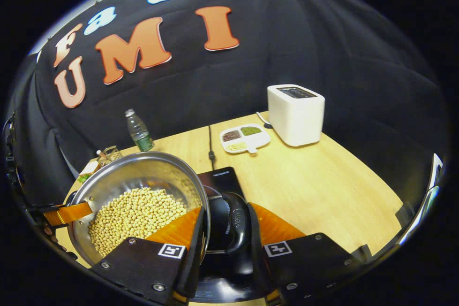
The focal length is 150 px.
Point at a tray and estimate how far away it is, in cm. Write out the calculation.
Location: (244, 138)
Endpoints: (221, 144), (268, 134)
Apparent size = √((268 − 221)² + (144 − 134)²) = 48 px
Real size ≈ 15.6 cm
Depth = focal length × real size ÷ apparent size = 150 × 15.6 ÷ 48 = 48.8 cm
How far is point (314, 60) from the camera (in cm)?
62.0
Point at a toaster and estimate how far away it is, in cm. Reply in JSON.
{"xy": [297, 113], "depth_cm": 32.8}
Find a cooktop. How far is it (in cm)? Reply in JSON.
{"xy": [221, 182], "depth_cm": 30.1}
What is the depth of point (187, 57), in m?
0.57
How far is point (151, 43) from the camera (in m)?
0.50
